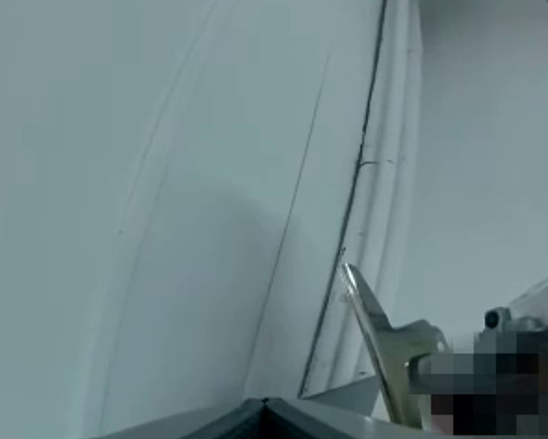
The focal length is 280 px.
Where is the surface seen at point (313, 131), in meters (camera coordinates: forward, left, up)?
(0.596, -0.083, 0.189)

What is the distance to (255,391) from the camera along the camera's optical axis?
47.5 centimetres

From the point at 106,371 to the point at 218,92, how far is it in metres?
0.411

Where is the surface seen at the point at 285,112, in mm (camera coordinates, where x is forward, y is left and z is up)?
(528, -22, 203)

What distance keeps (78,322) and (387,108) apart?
83.0cm

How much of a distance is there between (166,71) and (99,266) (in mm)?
256

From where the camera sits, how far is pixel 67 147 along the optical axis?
0.251 metres

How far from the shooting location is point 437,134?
980mm

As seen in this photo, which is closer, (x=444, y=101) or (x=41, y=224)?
(x=41, y=224)

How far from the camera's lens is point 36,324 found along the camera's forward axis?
8.61 inches

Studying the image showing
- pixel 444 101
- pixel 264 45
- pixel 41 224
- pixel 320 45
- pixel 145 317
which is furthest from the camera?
pixel 444 101

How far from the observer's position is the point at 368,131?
2.484 ft

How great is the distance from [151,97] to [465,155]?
1.009 meters

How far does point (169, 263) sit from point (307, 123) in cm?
40.2

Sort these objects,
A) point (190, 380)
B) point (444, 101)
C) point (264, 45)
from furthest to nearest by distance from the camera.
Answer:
point (444, 101)
point (264, 45)
point (190, 380)

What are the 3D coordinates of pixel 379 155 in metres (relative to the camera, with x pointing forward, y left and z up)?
(0.709, -0.271, 0.170)

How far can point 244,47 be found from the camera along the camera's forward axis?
44.1cm

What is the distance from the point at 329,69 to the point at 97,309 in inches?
26.65

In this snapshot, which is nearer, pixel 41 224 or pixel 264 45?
pixel 41 224

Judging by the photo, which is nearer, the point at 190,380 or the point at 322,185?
the point at 190,380

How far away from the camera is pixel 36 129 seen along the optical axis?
22.4 centimetres

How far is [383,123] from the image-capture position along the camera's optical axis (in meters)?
0.735

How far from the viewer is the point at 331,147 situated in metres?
0.656
